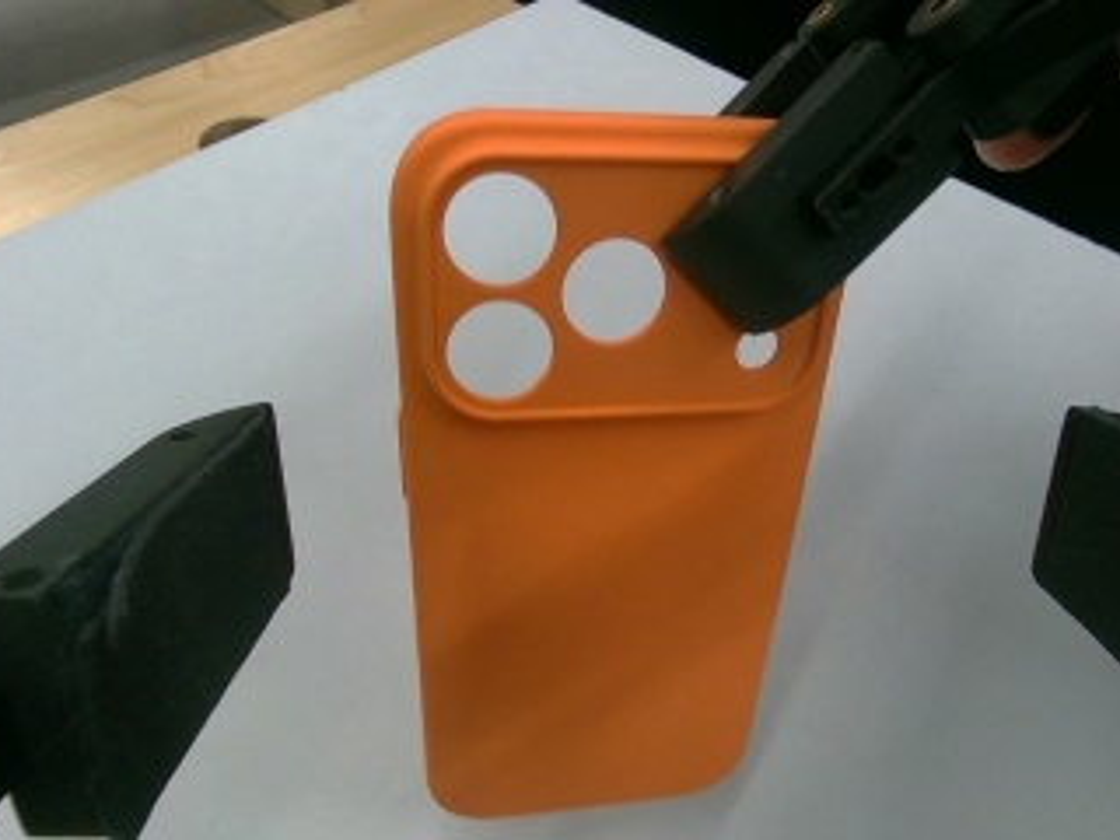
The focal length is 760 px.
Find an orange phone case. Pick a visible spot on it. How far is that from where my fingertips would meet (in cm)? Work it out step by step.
Where the fingertips would meet: at (650, 463), depth ≈ 11.2 cm
Orange phone case: at (603, 484), depth ≈ 13.3 cm
Forward = object depth - fingertip depth = 13.3 - 11.2 = 2.1 cm
Right of the fingertips ≈ -0.6 cm
Down from the fingertips ≈ 0.5 cm
Distance = √(forward² + right² + down²) = √(2.1² + (-0.6)² + 0.5²) = 2.2 cm
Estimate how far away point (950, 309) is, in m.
0.367
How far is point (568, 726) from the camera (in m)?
0.157
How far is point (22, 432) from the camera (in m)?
0.253
